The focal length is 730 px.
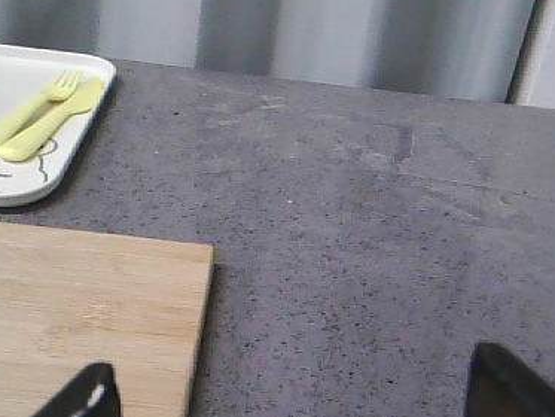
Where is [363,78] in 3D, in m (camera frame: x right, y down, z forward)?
(0.089, -0.135, 0.757)

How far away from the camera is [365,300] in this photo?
0.437 m

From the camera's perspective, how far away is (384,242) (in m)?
0.495

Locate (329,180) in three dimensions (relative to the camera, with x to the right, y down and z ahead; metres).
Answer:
(0.040, -0.021, 0.562)

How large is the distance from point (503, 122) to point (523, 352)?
341 mm

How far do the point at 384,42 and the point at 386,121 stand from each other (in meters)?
0.110

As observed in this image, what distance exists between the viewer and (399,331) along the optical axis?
41.6 centimetres

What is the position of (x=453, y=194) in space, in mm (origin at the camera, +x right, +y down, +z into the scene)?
(136, -11, 565)

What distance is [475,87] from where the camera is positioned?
2.483 ft

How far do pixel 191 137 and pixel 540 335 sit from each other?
0.312 metres

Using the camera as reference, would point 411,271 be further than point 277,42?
No

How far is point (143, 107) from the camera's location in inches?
25.12

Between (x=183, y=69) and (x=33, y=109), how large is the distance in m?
0.186

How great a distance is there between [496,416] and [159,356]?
10.59 inches

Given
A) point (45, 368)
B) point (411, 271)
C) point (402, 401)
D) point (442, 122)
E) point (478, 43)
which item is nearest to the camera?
point (45, 368)

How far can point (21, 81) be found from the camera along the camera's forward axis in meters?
0.648

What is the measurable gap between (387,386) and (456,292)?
103 millimetres

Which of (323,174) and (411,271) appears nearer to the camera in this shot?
(411,271)

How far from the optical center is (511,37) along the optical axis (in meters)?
0.736

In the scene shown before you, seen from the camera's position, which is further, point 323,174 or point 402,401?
point 323,174

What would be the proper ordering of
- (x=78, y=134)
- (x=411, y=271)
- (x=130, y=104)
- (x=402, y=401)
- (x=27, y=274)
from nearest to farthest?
(x=402, y=401)
(x=27, y=274)
(x=411, y=271)
(x=78, y=134)
(x=130, y=104)

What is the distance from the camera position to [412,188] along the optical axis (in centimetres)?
56.7

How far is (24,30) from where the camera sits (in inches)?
29.62
